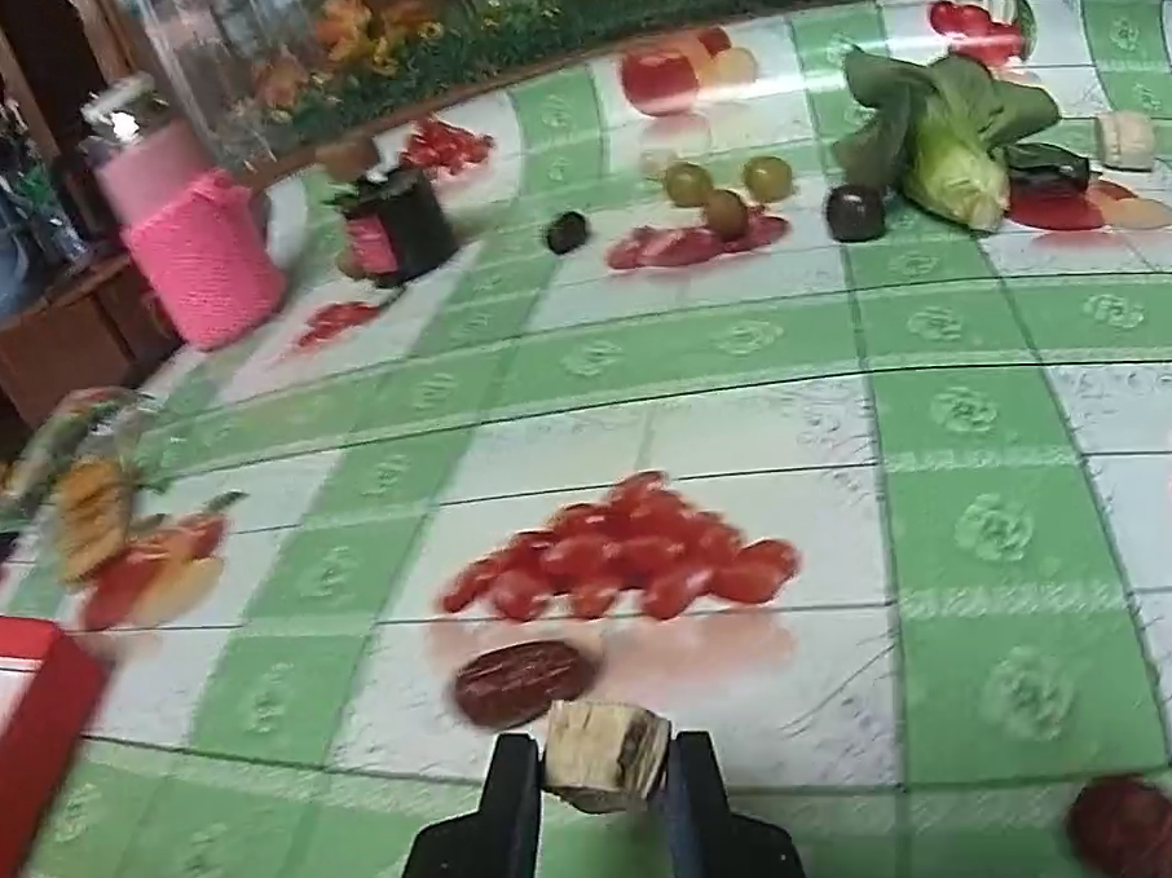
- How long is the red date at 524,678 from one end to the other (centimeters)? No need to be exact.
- 4 cm
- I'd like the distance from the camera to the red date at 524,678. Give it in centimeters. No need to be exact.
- 19 cm
